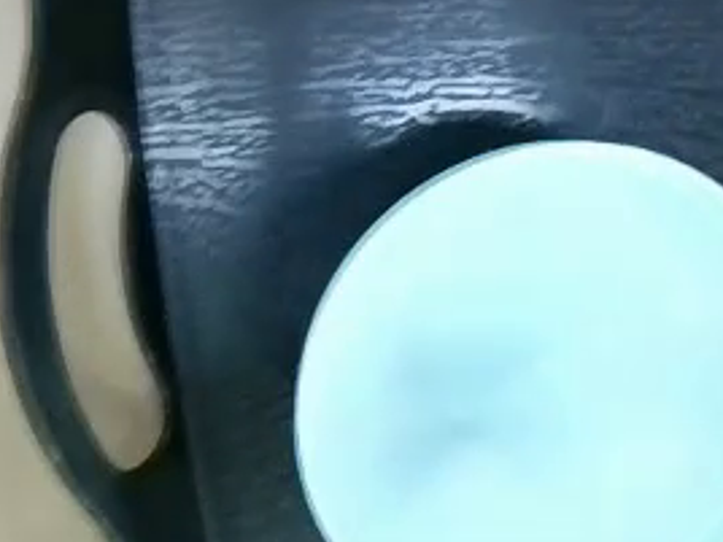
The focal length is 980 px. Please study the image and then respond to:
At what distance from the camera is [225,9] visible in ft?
0.745

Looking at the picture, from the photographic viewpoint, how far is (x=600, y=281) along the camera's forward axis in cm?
19.6

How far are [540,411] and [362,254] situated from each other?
51mm

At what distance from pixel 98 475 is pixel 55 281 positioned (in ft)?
0.164

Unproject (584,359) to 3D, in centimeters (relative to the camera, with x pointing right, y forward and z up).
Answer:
(4.6, 19.9, -1.8)

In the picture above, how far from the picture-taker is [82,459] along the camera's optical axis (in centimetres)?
21.6

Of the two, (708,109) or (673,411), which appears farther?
(708,109)

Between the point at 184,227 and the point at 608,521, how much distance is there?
0.121 m

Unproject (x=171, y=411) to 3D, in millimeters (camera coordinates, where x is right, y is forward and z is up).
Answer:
(-49, 244, -35)

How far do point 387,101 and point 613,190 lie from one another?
6.7cm

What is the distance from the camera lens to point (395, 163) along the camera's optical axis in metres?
0.238

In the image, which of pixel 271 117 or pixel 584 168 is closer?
pixel 584 168

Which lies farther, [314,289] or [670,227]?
[314,289]

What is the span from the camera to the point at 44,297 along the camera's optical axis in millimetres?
208

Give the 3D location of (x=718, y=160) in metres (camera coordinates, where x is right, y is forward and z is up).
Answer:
(0.094, 0.246, 0.030)

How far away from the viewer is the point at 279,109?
233 millimetres

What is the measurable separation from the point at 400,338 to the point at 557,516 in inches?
2.17

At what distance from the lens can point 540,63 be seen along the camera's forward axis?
0.777 ft

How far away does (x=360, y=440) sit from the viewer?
196 millimetres

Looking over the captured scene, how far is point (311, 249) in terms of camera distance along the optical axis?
24.0 centimetres

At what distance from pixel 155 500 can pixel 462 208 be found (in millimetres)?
109
